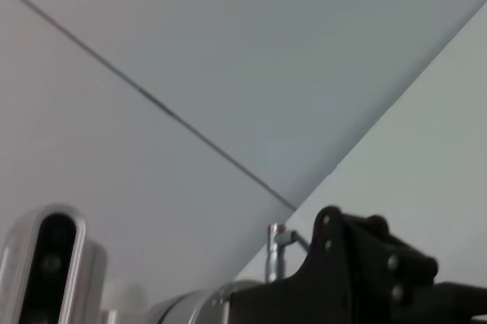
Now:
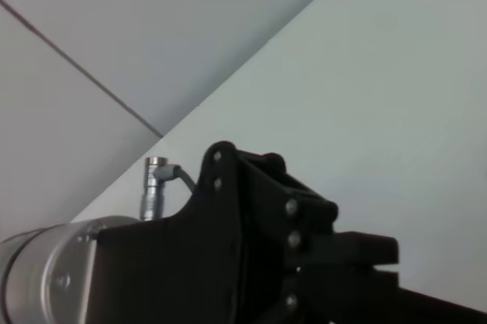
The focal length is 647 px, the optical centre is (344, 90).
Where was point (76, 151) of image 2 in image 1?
[220, 228]
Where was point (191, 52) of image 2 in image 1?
[315, 127]
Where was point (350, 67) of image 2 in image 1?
[464, 128]
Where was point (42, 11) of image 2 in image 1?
[184, 103]
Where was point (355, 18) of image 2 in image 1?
[466, 80]
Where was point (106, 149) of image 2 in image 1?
[246, 225]
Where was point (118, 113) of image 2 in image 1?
[254, 190]
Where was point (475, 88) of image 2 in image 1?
out of view
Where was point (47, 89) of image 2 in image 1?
[192, 172]
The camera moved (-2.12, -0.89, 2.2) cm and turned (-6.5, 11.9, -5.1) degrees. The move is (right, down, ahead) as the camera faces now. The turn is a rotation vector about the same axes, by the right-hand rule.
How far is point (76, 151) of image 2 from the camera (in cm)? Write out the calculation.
In image 1: (220, 228)
Lens distortion: small
Without the rotation = (220, 228) rotated by (6.5, -11.9, 5.1) degrees = (67, 141)
Parallax in y = 141 − 151 = -10 px
Pixels from centre = 141 − 90 = 51 px
Depth = (focal length × move down − pixels from centre × move ahead) ÷ parallax = (647 × (-0.89) − 51 × 2.2) ÷ (-10) = (-575.83 − 112.2) ÷ (-10) = -688.03 ÷ (-10) = 68.8 cm
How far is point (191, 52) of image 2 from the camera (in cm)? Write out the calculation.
In image 1: (315, 127)
Lens distortion: small
Without the rotation = (315, 127) rotated by (6.5, -11.9, 5.1) degrees = (177, 44)
Parallax in x = 177 − 191 = -14 px
Pixels from centre = 177 − 344 = -167 px
Depth = (focal length × move right − pixels from centre × move ahead) ÷ parallax = (647 × (-2.12) − (-167) × 2.2) ÷ (-14) = (-1371.64 − (-367.4)) ÷ (-14) = -1004.24 ÷ (-14) = 71.7 cm
